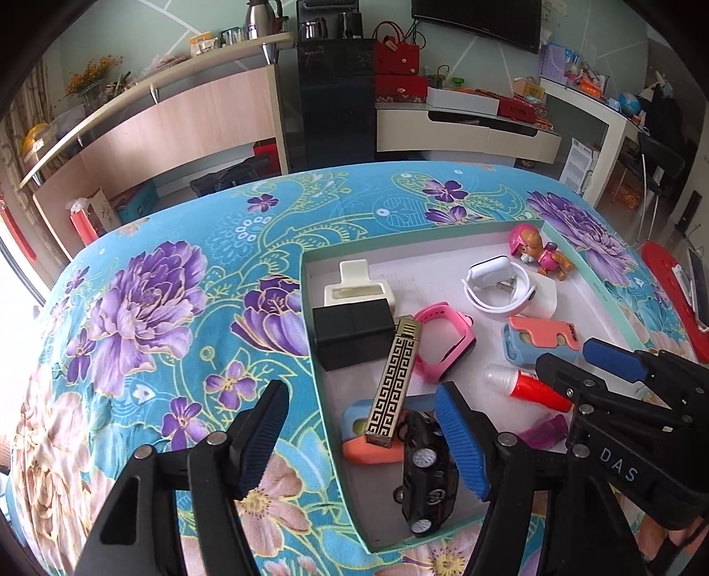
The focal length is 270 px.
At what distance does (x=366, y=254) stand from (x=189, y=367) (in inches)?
7.37

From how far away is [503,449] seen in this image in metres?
0.069

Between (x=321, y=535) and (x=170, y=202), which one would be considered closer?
(x=321, y=535)

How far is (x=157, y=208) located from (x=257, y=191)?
1.423 m

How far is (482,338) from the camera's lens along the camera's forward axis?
0.670ft

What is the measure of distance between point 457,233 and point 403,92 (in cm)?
133.3

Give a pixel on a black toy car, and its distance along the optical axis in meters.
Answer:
[428,473], 0.106 meters

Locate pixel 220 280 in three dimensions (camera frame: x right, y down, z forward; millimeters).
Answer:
(-141, -32, 249)

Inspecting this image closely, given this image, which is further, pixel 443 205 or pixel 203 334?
pixel 443 205

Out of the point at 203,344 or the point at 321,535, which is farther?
the point at 203,344

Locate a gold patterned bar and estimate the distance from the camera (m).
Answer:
(395, 381), 0.146 m

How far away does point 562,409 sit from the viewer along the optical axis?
0.152 m

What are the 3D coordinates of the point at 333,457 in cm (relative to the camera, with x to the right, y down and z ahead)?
(-1.5, 7.9, 13.3)

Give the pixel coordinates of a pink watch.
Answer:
[443, 344]

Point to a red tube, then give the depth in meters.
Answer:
(531, 390), 0.159 meters

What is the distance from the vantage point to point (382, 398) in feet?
0.461

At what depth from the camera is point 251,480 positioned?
6.8 centimetres

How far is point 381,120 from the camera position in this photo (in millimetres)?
1030

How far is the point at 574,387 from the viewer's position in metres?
0.109

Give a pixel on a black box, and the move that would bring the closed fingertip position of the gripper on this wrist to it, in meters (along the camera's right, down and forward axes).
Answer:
(352, 332), offset (-0.004, -0.023, 0.035)

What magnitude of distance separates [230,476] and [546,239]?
1.202ft

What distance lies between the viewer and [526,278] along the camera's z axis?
186 millimetres
